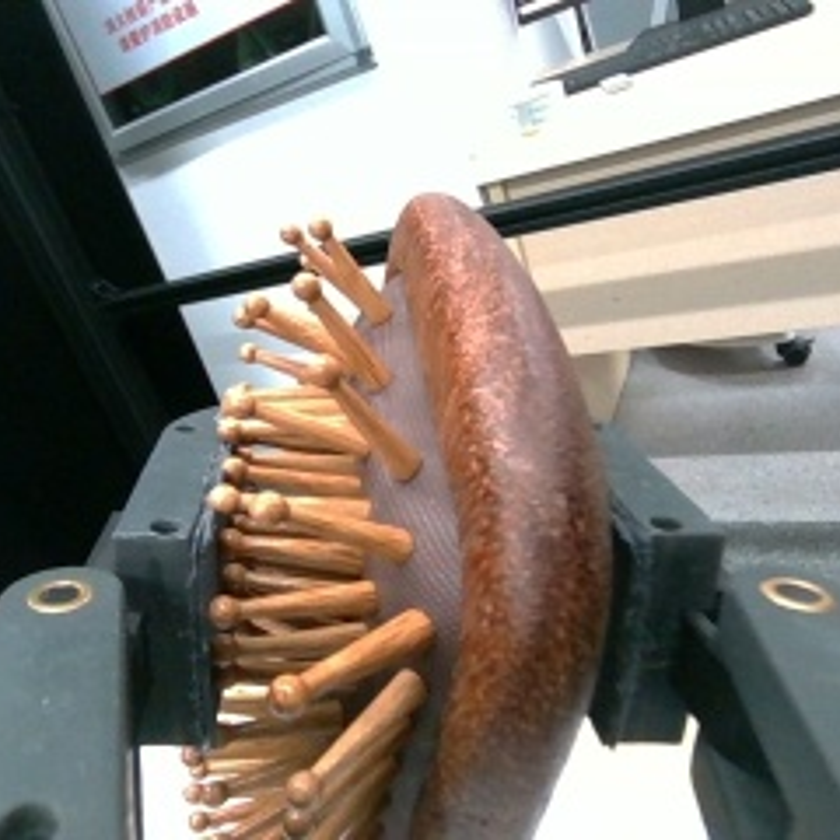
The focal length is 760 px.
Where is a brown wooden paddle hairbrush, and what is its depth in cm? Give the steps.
Location: (411, 607)
Opposite edges: (211, 506), (608, 538)
Size in pixels = √((608 − 211)² + (538 − 506)²) = 398 px
Real size ≈ 4.2 cm
Distance = focal length × real size ÷ size in pixels = 760 × 4.2 ÷ 398 = 8.0 cm
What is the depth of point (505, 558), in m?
0.066
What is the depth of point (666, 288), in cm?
125.1
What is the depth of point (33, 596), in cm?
7.2
